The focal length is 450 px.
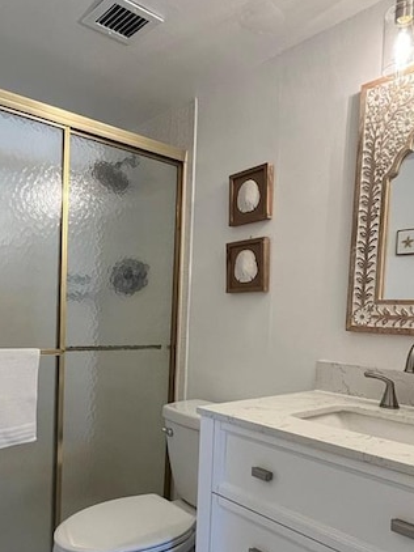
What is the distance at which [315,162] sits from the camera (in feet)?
5.60

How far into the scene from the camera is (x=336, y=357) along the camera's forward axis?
61.2 inches

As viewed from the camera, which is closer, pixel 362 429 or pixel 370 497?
pixel 370 497

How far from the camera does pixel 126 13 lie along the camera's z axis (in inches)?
64.9

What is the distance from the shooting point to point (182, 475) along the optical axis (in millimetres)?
1667

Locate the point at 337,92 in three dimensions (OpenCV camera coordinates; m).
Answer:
(0.43, -0.60, 1.68)

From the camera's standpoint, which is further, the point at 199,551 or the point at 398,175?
the point at 398,175

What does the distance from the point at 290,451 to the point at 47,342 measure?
1.14m

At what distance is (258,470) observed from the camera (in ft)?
3.38

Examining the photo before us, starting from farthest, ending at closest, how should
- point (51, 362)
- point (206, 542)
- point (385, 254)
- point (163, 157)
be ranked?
point (163, 157) → point (51, 362) → point (385, 254) → point (206, 542)

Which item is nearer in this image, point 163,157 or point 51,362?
point 51,362

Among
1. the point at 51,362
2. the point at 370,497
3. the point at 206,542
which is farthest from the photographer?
the point at 51,362

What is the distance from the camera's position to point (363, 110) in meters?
1.57

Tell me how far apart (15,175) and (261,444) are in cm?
135

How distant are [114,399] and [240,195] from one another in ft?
3.44

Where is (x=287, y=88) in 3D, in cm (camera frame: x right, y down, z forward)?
(29, -68, 184)

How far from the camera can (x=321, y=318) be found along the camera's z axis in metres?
1.61

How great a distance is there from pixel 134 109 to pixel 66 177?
0.70 m

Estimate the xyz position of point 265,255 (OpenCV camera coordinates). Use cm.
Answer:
(22, -6, 180)

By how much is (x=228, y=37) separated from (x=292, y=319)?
1059 millimetres

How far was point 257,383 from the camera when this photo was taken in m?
1.79

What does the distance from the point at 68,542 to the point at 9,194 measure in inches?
49.5

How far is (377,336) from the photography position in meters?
1.46
